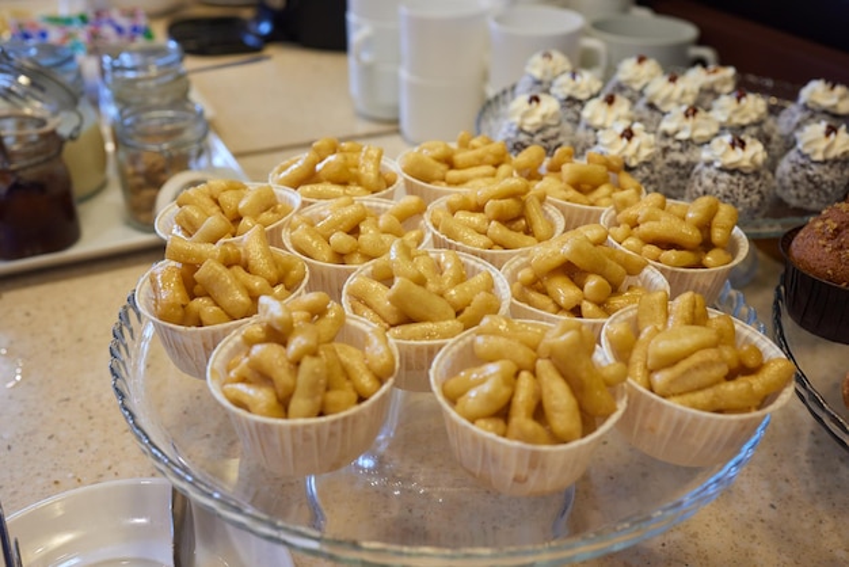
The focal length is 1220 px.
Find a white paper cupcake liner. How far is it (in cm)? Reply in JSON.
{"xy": [510, 453], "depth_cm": 46.3}
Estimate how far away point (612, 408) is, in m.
0.474
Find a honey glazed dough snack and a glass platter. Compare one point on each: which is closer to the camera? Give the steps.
Honey glazed dough snack: at (695, 356), depth ≈ 48.4 cm
Glass platter: at (746, 82), depth ≈ 85.7 cm
Depths: 48.4 < 85.7
Answer: honey glazed dough snack
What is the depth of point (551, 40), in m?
0.829
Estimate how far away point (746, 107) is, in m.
0.722
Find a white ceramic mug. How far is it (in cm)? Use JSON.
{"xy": [651, 40], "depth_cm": 91.0}
